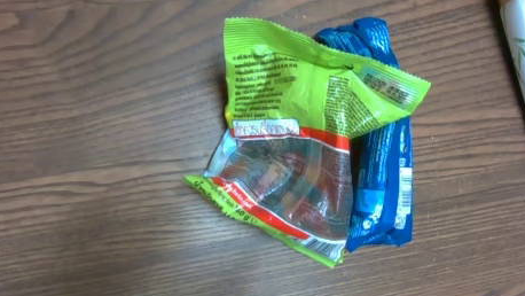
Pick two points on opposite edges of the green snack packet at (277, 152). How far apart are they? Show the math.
Physical size: about 12.8 cm
Edges: (244, 220), (330, 48)
Apparent size = sqrt((330 - 244)^2 + (220 - 48)^2) = 192 px
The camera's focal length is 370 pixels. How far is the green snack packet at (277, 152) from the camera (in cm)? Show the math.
Depth = focal length * physical size / apparent size = 370 * 12.8 / 192 = 24.7 cm
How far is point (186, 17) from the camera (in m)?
0.29
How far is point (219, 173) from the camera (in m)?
0.27
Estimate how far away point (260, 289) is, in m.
0.30
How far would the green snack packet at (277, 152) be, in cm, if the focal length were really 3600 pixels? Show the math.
Depth = focal length * physical size / apparent size = 3600 * 12.8 / 192 = 240.0 cm
